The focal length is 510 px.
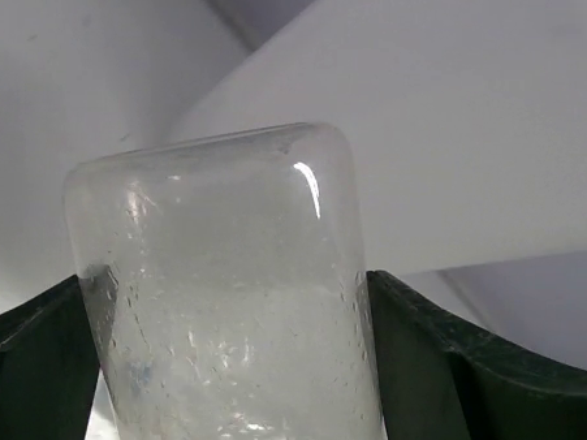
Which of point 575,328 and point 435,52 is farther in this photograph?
point 575,328

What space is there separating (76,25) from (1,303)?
22.0 centimetres

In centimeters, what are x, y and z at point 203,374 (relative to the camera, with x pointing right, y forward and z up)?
(-2.5, 14.1, -4.3)

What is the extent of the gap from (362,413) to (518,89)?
0.136m

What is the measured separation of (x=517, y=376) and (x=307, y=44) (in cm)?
22.3

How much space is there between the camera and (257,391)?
0.143 metres

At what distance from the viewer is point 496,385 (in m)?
0.070

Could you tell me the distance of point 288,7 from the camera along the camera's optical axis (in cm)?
51.7

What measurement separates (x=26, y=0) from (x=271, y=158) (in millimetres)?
309

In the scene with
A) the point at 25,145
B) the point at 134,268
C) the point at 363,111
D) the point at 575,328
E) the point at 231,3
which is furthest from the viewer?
the point at 575,328

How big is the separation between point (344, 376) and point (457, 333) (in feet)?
0.203

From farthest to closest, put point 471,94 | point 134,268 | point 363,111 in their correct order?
1. point 363,111
2. point 471,94
3. point 134,268

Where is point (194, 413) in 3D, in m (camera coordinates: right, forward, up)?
(-0.028, 0.142, -0.055)

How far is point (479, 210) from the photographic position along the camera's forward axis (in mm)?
248

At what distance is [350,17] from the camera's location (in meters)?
0.244

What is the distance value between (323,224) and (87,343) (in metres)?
0.071

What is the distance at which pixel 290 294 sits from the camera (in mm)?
146

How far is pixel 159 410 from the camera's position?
0.464 ft

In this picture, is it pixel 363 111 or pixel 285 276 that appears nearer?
pixel 285 276

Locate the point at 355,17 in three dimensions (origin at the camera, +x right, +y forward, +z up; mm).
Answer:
(29, 241, 95)

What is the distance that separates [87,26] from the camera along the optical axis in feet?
1.260

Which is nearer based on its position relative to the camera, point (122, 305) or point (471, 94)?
point (122, 305)

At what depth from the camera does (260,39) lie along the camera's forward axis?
54.5 centimetres
